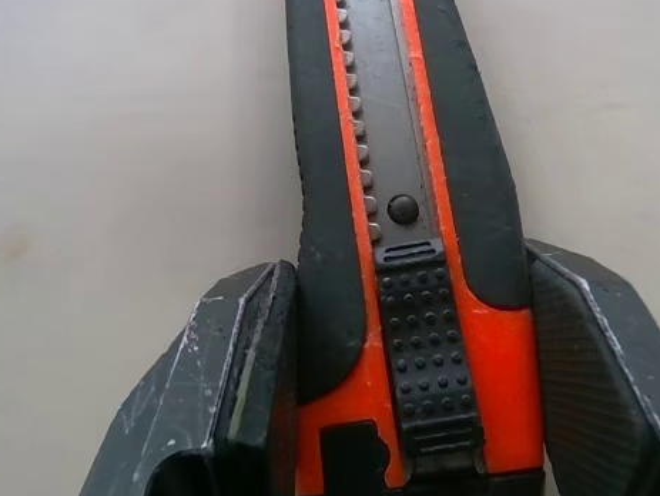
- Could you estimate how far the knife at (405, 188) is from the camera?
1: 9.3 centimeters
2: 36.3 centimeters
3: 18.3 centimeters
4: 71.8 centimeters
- 1
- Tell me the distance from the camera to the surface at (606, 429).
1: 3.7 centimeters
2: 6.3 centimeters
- 2
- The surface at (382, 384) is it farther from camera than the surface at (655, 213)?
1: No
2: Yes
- 1
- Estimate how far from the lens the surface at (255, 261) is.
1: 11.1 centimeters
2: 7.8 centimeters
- 1
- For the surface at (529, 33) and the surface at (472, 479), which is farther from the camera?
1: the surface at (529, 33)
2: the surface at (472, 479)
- 1
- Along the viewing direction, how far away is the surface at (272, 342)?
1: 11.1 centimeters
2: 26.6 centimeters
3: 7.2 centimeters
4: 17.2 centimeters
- 3
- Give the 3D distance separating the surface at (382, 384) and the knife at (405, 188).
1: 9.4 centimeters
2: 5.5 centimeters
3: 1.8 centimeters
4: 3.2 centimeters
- 4
